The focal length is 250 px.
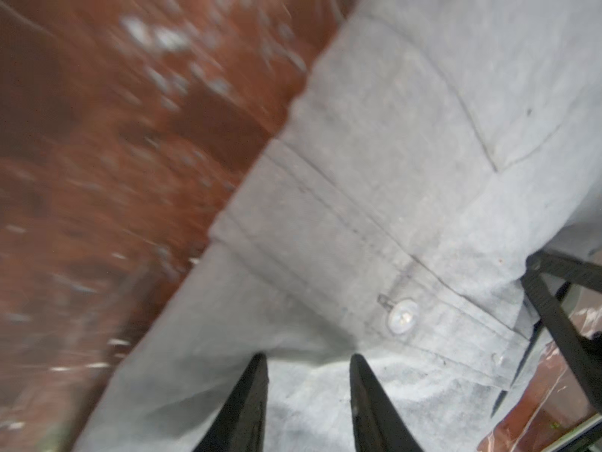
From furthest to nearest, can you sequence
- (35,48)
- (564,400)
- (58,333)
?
(564,400) → (58,333) → (35,48)

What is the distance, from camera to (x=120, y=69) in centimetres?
8.0

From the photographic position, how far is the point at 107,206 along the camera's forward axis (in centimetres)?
8.9

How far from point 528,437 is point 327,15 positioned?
38.0cm

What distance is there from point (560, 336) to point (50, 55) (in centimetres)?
23.6

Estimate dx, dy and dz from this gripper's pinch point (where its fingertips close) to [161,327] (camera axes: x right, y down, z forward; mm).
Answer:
(-58, -13, 8)

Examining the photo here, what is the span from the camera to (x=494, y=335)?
0.446 ft

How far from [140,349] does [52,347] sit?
0.03 m

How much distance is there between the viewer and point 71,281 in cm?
9.1

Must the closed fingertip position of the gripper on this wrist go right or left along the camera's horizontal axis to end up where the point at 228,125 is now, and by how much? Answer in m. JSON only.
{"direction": "left", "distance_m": 0.029}

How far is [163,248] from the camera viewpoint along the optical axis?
9.7cm

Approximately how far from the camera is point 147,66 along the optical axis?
8.1cm

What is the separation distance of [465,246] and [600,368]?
0.317ft

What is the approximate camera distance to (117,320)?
3.91 inches

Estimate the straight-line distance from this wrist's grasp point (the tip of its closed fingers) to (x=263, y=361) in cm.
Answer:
1.7

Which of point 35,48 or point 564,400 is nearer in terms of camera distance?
point 35,48

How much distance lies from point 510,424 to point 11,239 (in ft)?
1.17

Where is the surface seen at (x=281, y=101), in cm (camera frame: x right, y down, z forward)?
(-0.7, -4.4, 9.5)

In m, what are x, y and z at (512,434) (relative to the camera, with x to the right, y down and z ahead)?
(0.200, 0.184, 0.232)

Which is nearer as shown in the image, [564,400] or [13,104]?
[13,104]

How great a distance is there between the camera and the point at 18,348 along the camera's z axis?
0.09 m

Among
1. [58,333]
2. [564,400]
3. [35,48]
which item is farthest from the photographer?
[564,400]

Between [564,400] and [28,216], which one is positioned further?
[564,400]

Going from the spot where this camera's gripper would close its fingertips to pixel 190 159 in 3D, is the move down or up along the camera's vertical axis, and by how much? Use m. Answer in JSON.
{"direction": "up", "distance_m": 0.073}

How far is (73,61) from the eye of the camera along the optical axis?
7.6 centimetres

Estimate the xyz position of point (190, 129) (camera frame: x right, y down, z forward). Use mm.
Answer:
(-38, -31, 89)
